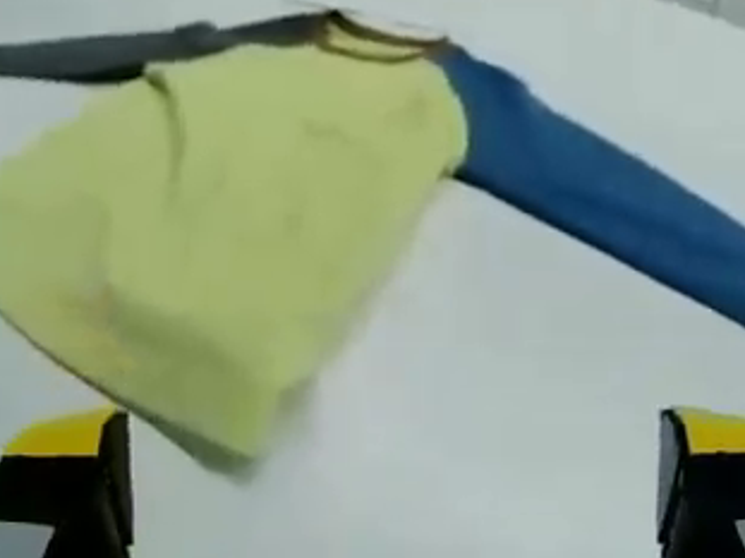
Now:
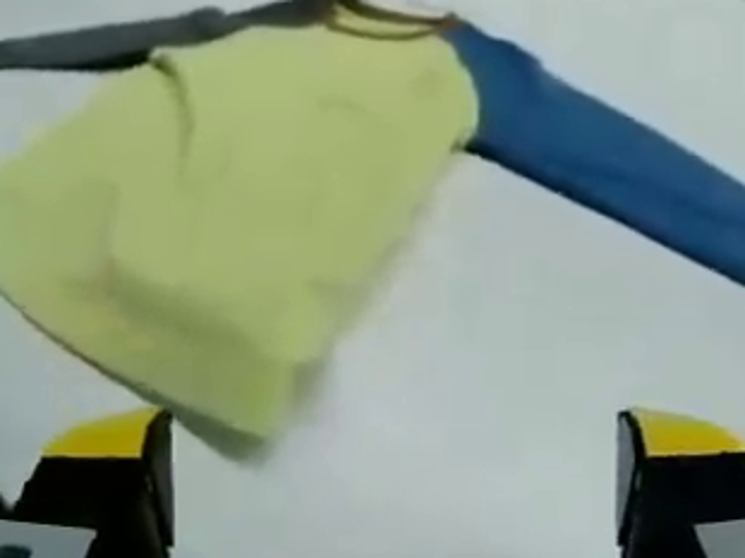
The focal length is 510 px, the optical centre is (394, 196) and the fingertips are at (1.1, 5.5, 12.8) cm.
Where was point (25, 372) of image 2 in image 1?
[16, 386]
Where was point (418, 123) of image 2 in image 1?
[407, 148]
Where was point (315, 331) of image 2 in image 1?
[303, 355]
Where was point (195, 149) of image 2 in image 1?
[186, 168]
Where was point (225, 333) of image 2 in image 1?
[215, 355]
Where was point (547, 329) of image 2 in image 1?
[531, 357]
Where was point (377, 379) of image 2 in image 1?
[363, 402]
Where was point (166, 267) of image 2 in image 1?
[158, 288]
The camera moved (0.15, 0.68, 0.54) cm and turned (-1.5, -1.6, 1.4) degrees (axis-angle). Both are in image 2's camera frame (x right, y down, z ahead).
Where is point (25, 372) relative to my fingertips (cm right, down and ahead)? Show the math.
In image 1: (16, 386)
Lens distortion: too large to triangulate
Estimated depth ≈ 17.6 cm
Right of the camera ≈ -16.7 cm
Down from the camera ≈ 8.0 cm
Offset = (right, down, depth) − fingertips = (-16.7, 8.0, 17.6) − (1.1, 5.5, 12.8) = (-17.8, 2.5, 4.8) cm
Between the fingers? no
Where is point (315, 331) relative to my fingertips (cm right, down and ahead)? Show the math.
In image 1: (303, 355)
Lens distortion: too large to triangulate
Estimated depth ≈ 19.5 cm
Right of the camera ≈ -3.1 cm
Down from the camera ≈ 5.4 cm
Offset = (right, down, depth) − fingertips = (-3.1, 5.4, 19.5) − (1.1, 5.5, 12.8) = (-4.2, -0.1, 6.7) cm
Between the fingers? no
